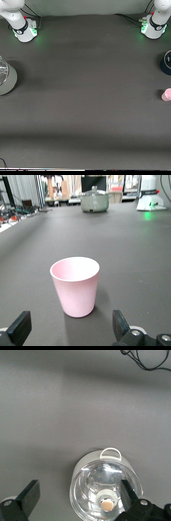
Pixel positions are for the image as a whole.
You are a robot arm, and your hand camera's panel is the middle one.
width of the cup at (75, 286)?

Something like 6.7 centimetres.

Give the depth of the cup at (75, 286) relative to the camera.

19.7 centimetres from the camera.

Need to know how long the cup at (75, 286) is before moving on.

I'd put the cup at (75, 286) at 10.0 centimetres.

